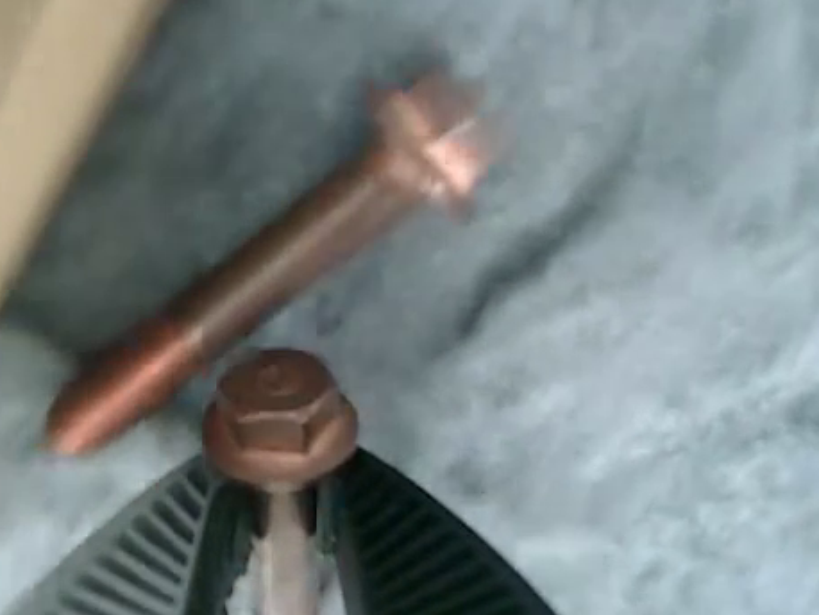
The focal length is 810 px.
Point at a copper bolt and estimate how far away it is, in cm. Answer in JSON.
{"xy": [426, 158], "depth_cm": 11.2}
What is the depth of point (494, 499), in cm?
14.9
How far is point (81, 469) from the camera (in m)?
0.142
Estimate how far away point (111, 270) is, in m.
0.131
